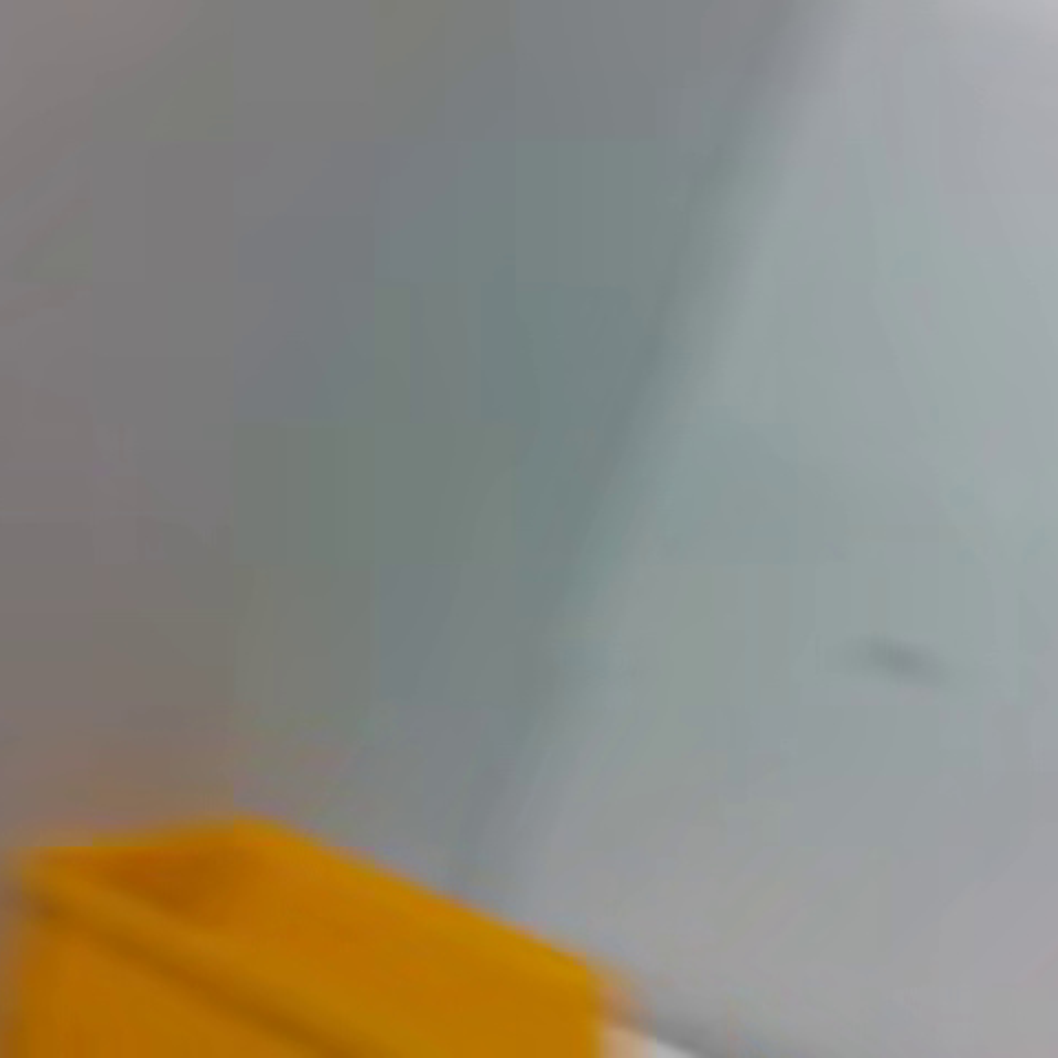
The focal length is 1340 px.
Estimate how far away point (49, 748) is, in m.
0.47
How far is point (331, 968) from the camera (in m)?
0.57
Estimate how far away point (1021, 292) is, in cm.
81.0
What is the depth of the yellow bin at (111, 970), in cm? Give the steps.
Real size ≈ 19.3 cm
Edges: (20, 938), (532, 938)
Size in the image = 532 - 20 = 512 px
Distance = focal length · real size / size in the image = 1340 · 19.3 / 512 = 50.5 cm
